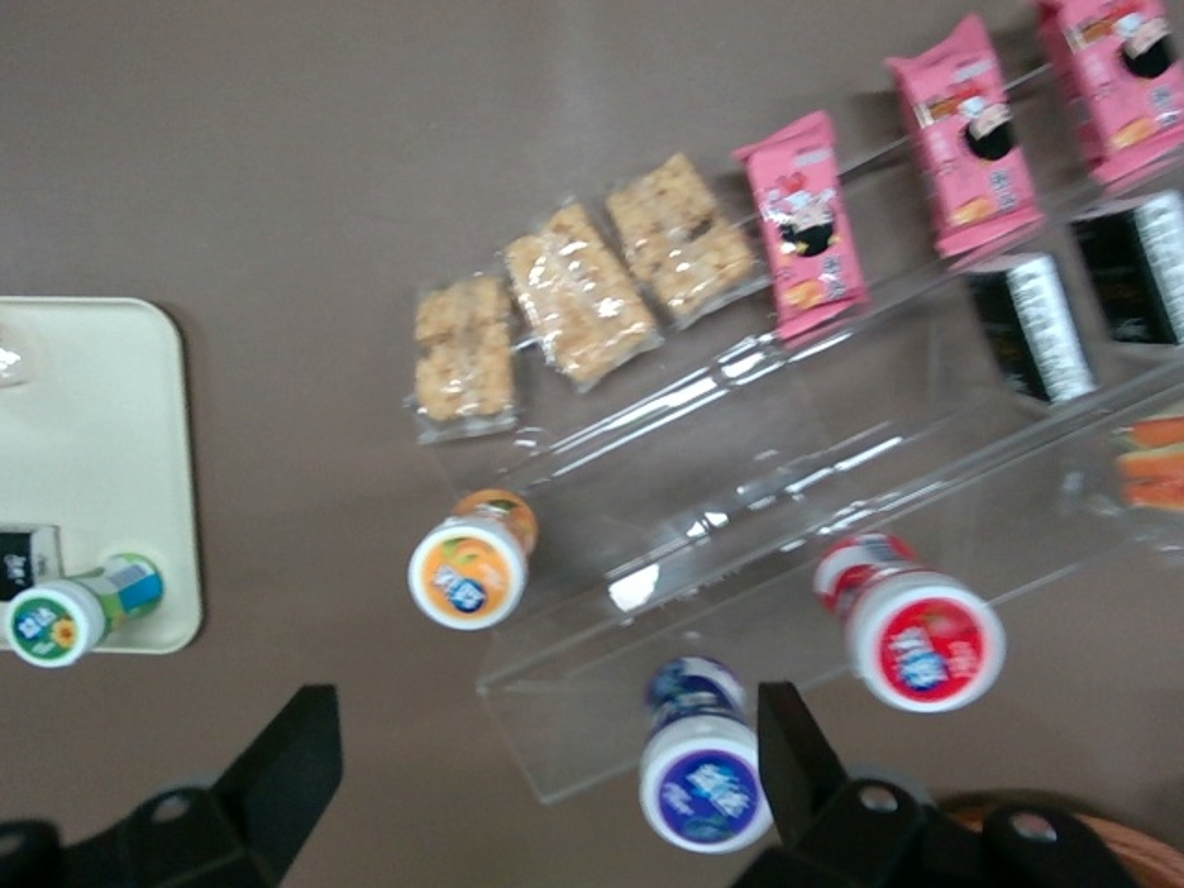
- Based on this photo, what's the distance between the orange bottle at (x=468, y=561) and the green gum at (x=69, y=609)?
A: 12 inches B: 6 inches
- A
